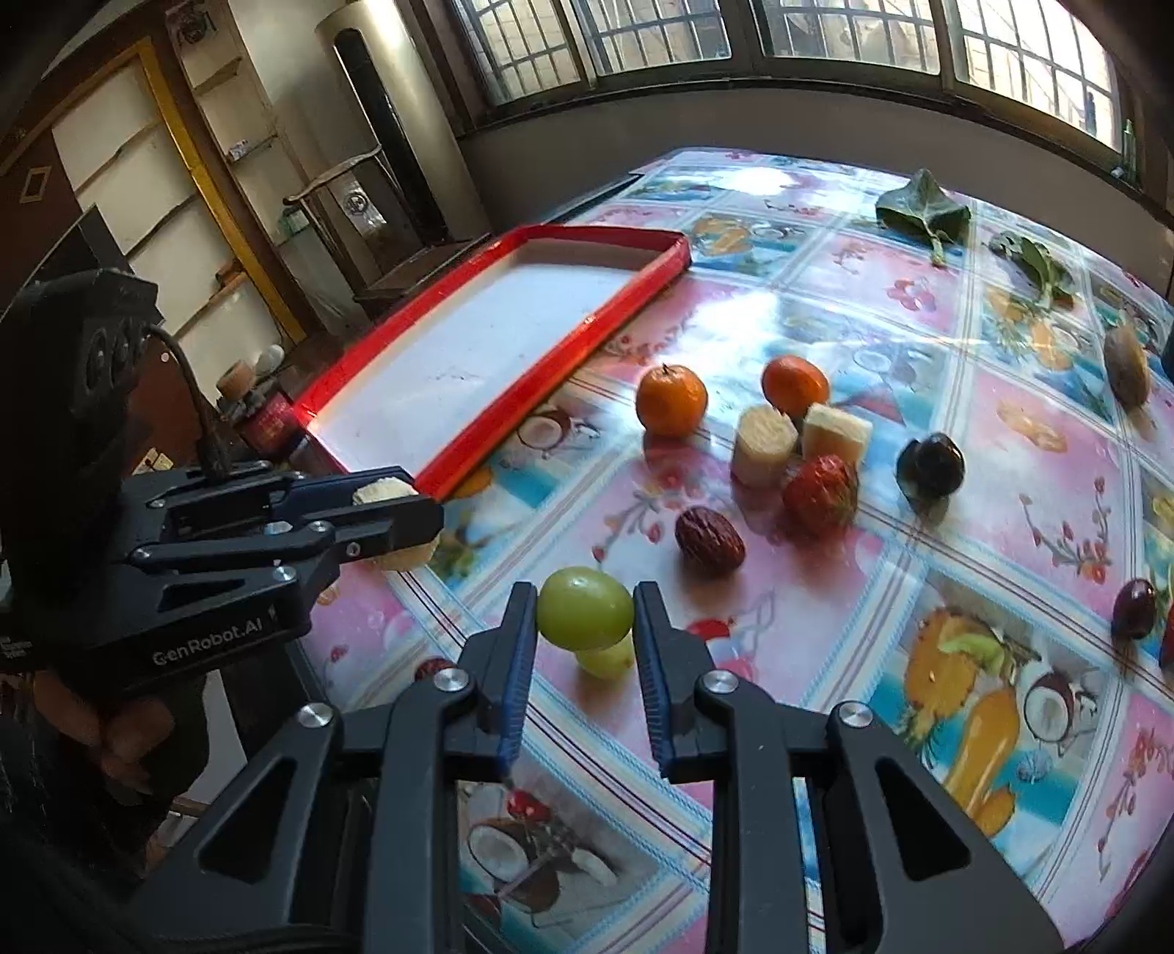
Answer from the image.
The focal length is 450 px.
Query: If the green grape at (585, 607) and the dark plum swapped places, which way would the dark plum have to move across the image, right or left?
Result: left
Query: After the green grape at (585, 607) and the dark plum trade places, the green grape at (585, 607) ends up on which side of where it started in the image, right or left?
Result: right
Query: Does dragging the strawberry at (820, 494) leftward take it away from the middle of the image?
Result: no
